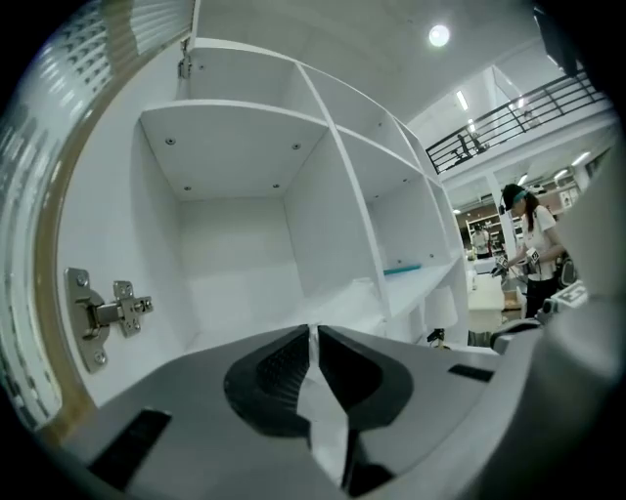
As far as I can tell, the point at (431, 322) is 50.8 cm from the camera.
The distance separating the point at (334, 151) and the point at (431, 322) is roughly 75.1 cm.
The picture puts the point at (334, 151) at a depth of 20.5 cm.
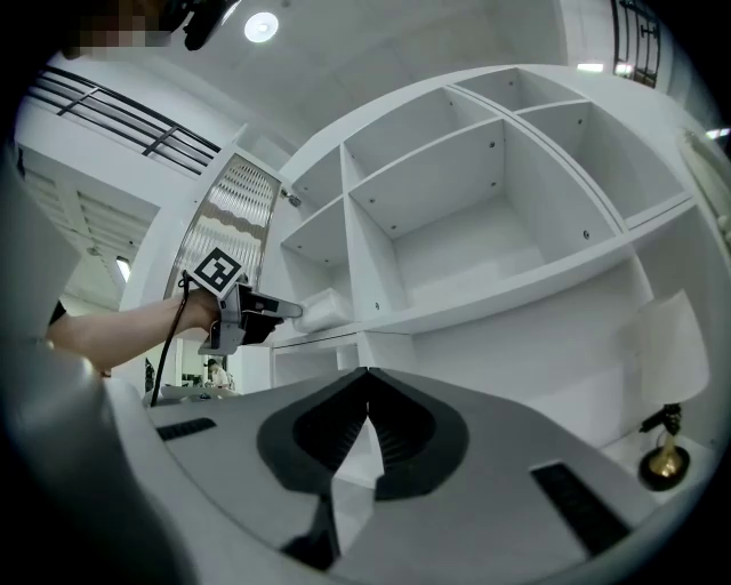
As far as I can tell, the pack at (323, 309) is 28.3 cm from the camera.
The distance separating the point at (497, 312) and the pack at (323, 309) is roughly 38.5 cm.
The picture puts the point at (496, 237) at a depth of 39.1 cm.
